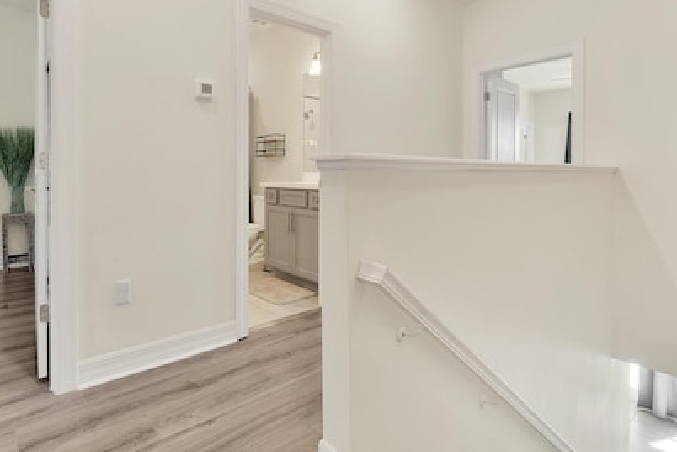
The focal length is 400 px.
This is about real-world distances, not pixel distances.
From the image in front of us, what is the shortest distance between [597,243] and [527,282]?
124 centimetres

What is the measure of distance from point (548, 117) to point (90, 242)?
8.75 meters

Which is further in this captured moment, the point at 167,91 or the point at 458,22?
the point at 458,22

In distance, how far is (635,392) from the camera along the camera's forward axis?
6.12 meters

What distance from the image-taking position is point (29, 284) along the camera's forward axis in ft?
10.8

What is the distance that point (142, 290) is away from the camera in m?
2.03

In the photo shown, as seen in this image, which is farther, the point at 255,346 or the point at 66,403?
the point at 255,346

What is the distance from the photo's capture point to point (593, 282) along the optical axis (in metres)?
3.43

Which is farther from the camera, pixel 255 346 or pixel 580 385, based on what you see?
pixel 580 385

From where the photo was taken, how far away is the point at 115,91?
1.81 meters

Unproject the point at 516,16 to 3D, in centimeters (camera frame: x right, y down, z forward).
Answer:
(170, -209, 396)

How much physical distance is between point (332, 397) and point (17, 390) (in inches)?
59.2

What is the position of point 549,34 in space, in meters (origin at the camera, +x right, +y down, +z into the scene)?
(1.91, -1.81, 3.81)

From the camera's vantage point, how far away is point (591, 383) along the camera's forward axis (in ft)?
11.5

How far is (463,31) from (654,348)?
3273 mm

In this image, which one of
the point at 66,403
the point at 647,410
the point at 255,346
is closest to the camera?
the point at 66,403

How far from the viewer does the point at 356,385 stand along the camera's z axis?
4.81 feet

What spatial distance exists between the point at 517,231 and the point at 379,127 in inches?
58.6

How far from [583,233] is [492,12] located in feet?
7.88

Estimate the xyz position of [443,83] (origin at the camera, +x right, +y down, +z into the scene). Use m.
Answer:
(1.03, -1.48, 4.09)

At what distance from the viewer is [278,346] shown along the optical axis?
243 centimetres

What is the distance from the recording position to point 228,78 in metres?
2.25

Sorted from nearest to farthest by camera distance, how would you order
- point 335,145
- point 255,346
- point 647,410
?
point 255,346 → point 335,145 → point 647,410
